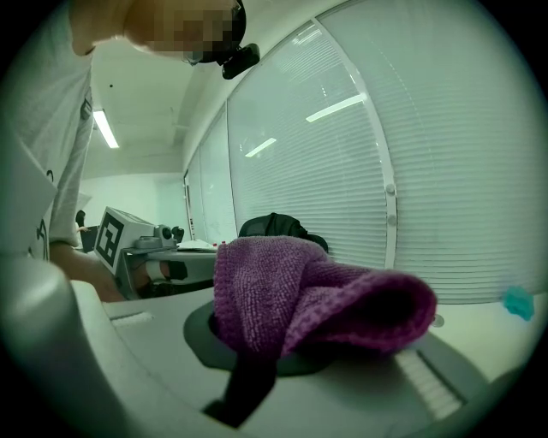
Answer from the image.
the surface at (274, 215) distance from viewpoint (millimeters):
623
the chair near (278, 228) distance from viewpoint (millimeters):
574
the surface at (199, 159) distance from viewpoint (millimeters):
1970
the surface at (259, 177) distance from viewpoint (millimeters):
866
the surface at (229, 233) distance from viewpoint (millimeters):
1317
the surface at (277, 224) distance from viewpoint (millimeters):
585
